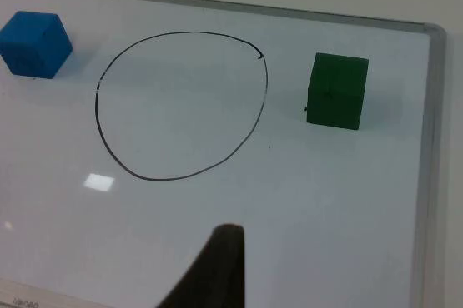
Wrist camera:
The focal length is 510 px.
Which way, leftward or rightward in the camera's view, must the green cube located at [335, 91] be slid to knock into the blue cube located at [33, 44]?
Leftward
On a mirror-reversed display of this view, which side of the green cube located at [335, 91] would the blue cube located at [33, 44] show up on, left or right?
Right
